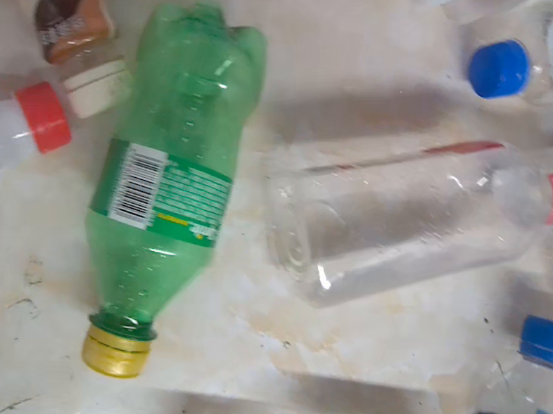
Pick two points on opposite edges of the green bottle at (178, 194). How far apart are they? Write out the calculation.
Actual span: about 5.8 cm
Opposite edges: (103, 171), (224, 208)
Span in the image = sqrt((224 - 103)^2 + (208 - 171)^2) = 127 px
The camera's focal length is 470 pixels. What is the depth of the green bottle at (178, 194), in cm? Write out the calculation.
Depth = focal length * actual span / span in the image = 470 * 5.8 / 127 = 21.5 cm
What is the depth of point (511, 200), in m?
0.24
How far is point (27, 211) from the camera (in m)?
0.24
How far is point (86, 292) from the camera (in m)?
0.25
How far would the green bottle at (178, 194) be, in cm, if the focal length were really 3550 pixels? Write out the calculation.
Depth = focal length * actual span / span in the image = 3550 * 5.8 / 127 = 162.1 cm
